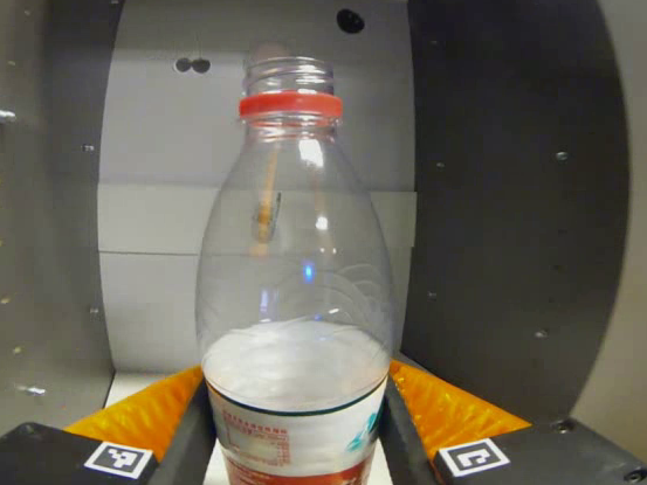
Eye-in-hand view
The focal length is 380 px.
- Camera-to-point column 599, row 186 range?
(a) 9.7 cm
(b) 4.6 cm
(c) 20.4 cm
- (c) 20.4 cm
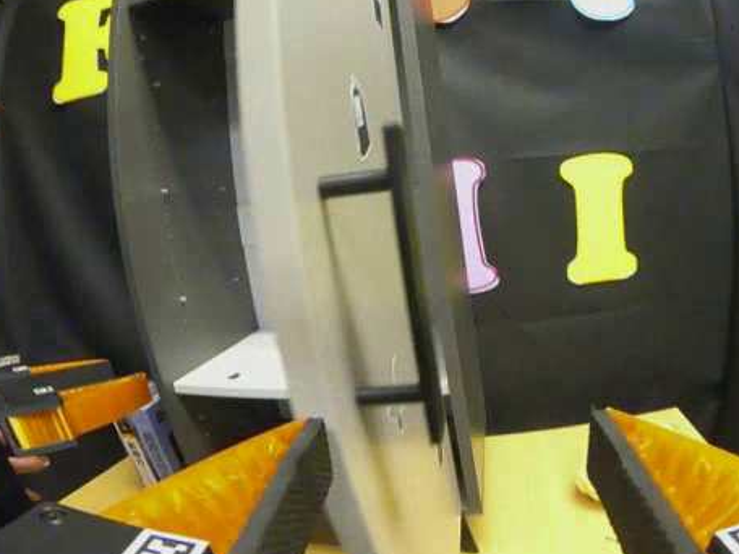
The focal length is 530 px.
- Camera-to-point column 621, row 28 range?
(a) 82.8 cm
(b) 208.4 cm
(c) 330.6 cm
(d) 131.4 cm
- (a) 82.8 cm
